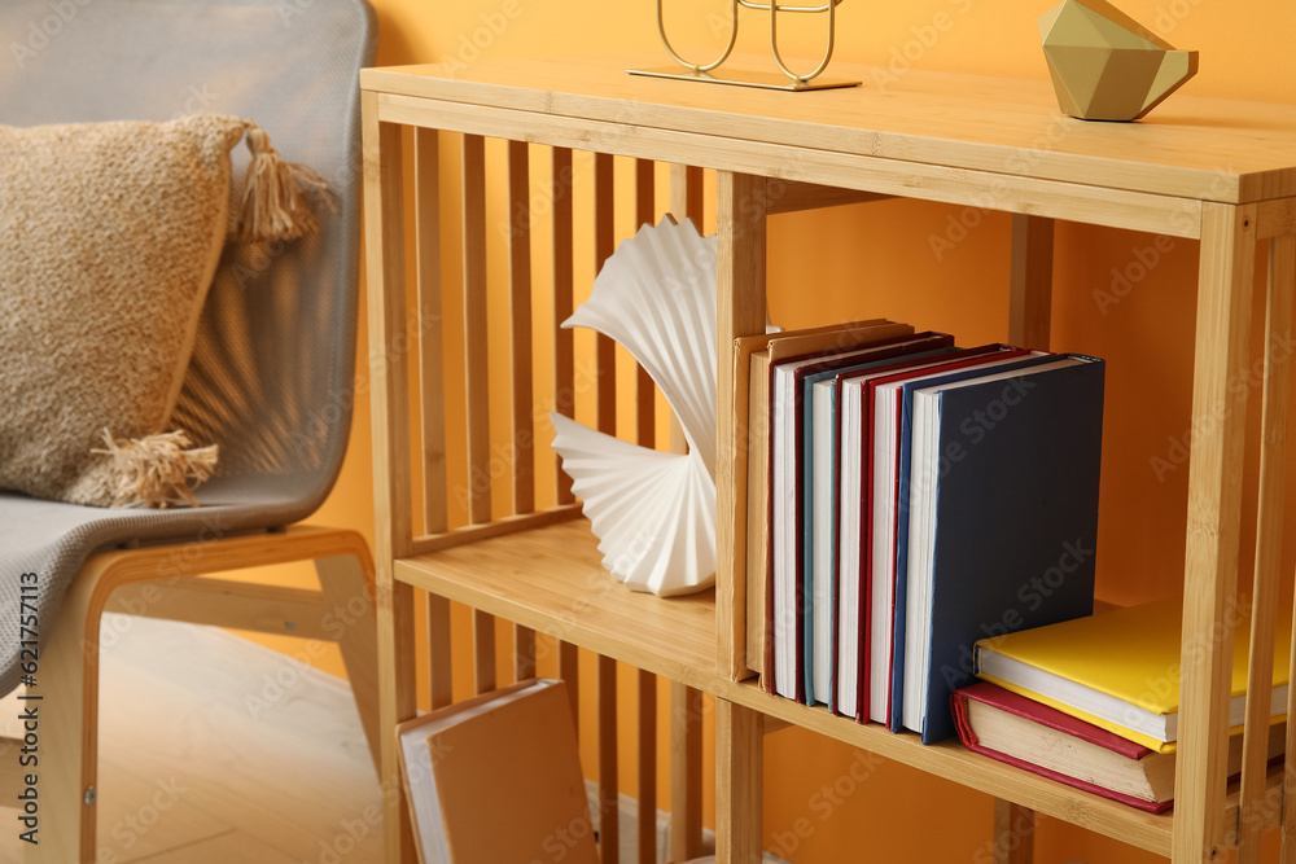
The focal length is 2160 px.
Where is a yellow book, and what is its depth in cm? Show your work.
Pixel: (1121, 670)
Opposite edges: (976, 665), (1287, 672)
Span in the image = sqrt((1287 - 976)**2 + (672 - 665)**2) = 311 px
Physical span ~ 17.2 cm
Distance from the camera = focal length * physical span / span in the image = 2160 * 17.2 / 311 = 119.5 cm
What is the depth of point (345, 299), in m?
1.860
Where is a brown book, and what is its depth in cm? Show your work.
Pixel: (760, 448)
Opposite edges: (747, 663), (801, 329)
Span in the image = sqrt((801 - 747)**2 + (663 - 329)**2) = 338 px
Physical span ~ 20.3 cm
Distance from the camera = focal length * physical span / span in the image = 2160 * 20.3 / 338 = 129.7 cm
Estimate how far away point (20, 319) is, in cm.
180.4
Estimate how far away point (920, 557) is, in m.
1.213
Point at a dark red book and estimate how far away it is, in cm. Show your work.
Pixel: (1073, 746)
Opposite edges: (954, 718), (1278, 757)
Span in the image = sqrt((1278 - 954)**2 + (757 - 718)**2) = 326 px
Physical span ~ 17.9 cm
Distance from the camera = focal length * physical span / span in the image = 2160 * 17.9 / 326 = 118.6 cm
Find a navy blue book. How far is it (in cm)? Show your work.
Pixel: (998, 518)
Opposite edges: (928, 740), (1045, 359)
Span in the image = sqrt((1045 - 928)**2 + (740 - 359)**2) = 399 px
Physical span ~ 22.6 cm
Distance from the camera = focal length * physical span / span in the image = 2160 * 22.6 / 399 = 122.3 cm
